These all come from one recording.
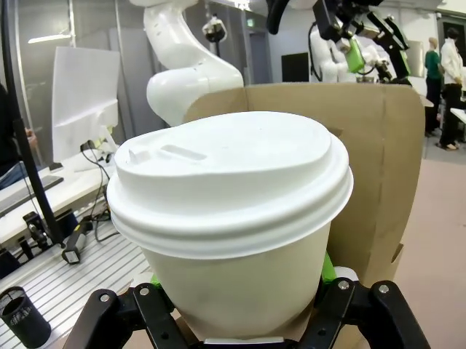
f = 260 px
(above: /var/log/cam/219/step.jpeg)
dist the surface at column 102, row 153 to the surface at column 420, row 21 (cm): 644.6
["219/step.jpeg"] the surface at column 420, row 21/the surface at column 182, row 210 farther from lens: surface at column 420, row 21
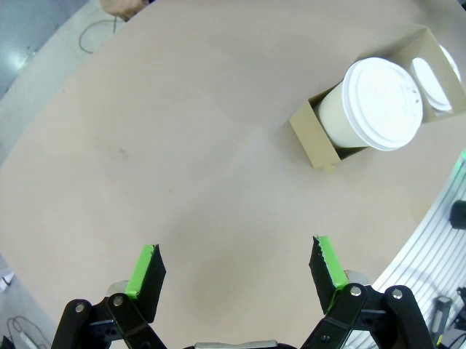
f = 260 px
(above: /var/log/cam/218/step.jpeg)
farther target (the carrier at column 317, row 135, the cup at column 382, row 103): carrier
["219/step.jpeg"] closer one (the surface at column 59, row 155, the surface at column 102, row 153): surface at column 59, row 155
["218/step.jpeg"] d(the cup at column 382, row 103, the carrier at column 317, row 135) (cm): 11.3
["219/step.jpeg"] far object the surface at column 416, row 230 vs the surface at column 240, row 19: surface at column 240, row 19
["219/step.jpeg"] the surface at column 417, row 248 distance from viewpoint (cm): 30.1
